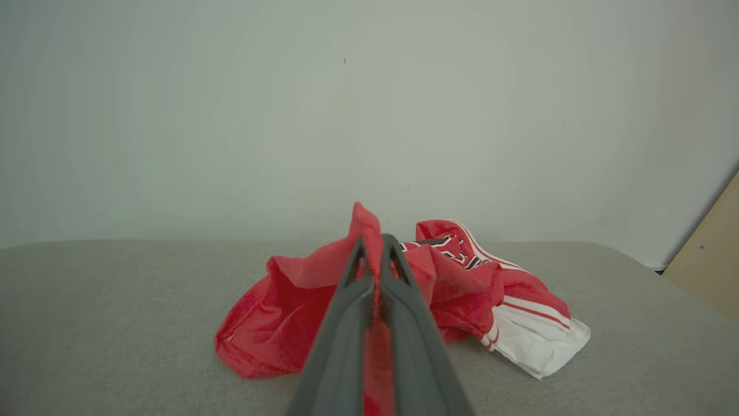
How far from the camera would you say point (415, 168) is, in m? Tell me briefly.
From the viewpoint of this photo, point (415, 168) is 0.663 m away.
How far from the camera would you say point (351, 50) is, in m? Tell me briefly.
From the viewpoint of this photo, point (351, 50) is 0.517 m away.
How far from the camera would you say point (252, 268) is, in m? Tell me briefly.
From the viewpoint of this photo, point (252, 268) is 0.295 m away.
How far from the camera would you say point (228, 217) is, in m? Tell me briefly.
From the viewpoint of this photo, point (228, 217) is 0.621 m away.
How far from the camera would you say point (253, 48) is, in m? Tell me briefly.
From the viewpoint of this photo, point (253, 48) is 0.482 m away.
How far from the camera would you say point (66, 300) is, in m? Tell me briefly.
From the viewpoint of this photo, point (66, 300) is 0.219 m away.
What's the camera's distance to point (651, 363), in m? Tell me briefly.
From the viewpoint of this photo, point (651, 363) is 0.274 m away.
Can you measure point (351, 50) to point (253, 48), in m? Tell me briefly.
The Euclidean distance from point (351, 50) to point (253, 48) measures 0.170 m.
